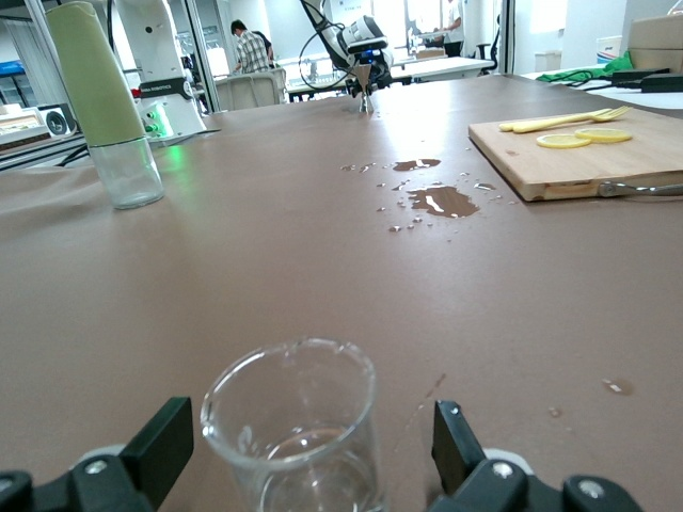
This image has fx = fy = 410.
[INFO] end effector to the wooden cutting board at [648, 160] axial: 232 millimeters
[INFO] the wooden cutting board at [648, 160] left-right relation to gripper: right
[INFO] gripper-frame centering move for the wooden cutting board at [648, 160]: 298 millimeters to the right, then 125 millimeters up
